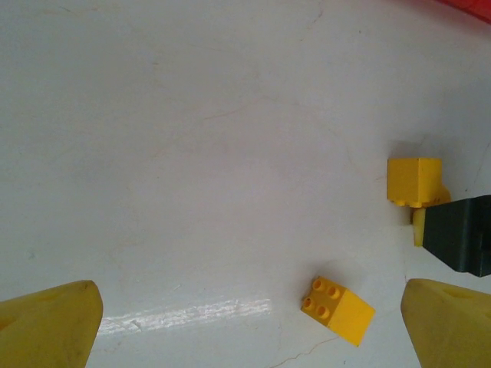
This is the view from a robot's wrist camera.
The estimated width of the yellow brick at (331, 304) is 30 millimetres.
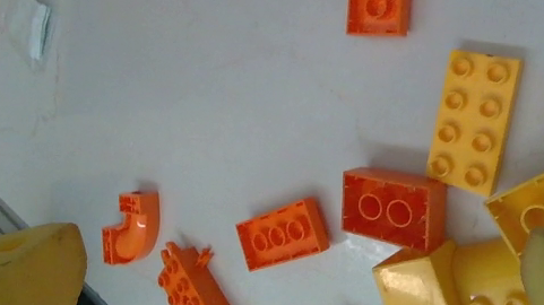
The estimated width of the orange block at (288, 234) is 31 millimetres.
